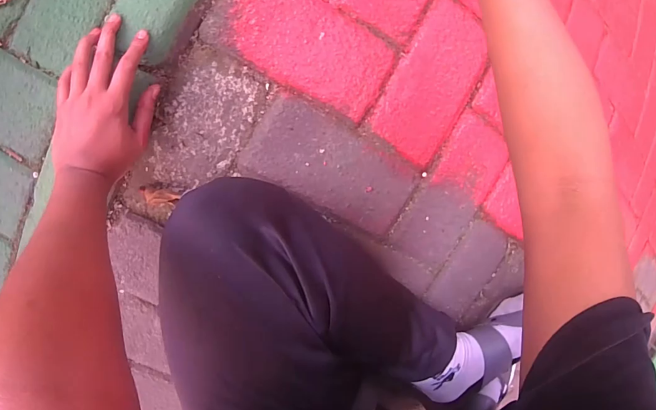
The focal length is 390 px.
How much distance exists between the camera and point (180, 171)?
0.408 metres

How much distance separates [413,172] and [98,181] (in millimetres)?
356

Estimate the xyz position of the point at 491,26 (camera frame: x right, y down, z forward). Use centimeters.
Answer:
(13.2, -13.6, 25.8)

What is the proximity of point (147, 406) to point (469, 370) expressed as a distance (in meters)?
0.492

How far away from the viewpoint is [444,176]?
1.589 feet

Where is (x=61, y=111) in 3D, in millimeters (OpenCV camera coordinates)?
(-263, -92, 307)

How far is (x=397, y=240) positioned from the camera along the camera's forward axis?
497 mm

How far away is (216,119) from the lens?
39.8cm

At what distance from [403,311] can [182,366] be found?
0.248 metres

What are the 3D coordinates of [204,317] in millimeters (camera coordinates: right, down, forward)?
(-102, 96, 304)

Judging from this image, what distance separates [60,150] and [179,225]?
15.2 centimetres

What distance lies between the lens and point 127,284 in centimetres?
42.7

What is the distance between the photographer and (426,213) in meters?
0.495

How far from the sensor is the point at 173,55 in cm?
35.6

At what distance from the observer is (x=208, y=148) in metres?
0.407

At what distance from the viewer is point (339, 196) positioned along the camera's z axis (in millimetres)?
455

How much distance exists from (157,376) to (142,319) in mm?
105

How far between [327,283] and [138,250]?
0.236 meters
